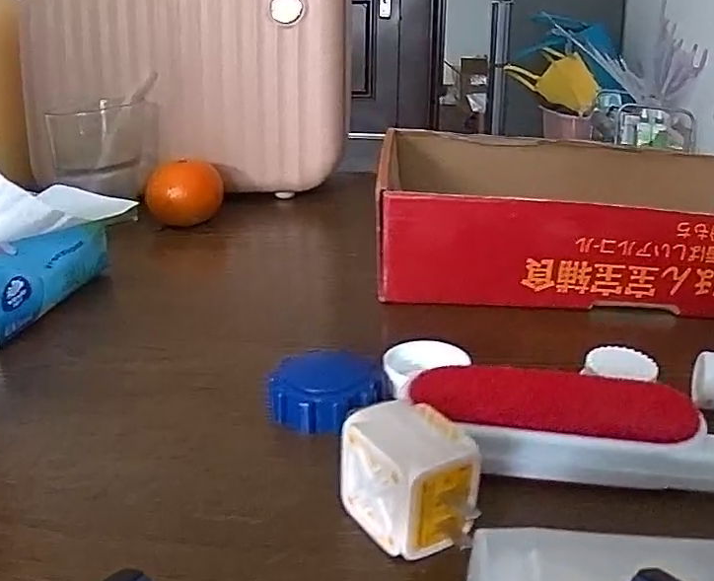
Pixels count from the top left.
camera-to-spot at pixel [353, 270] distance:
21 inches
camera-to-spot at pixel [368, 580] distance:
10 inches
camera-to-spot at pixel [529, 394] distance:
12 inches
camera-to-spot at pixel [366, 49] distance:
193 inches
